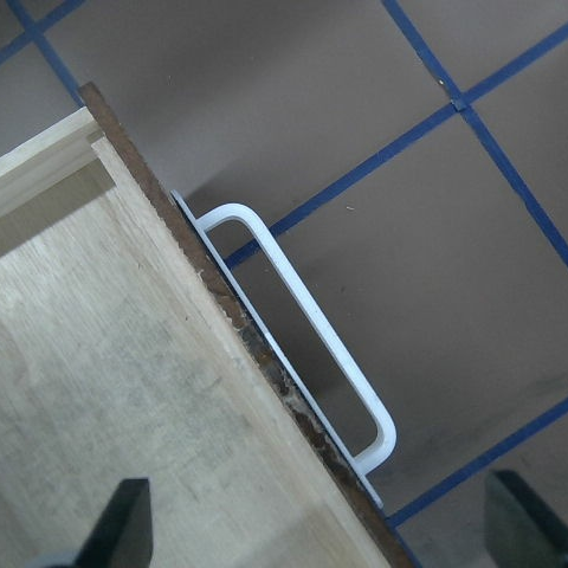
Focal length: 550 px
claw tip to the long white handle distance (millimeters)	153
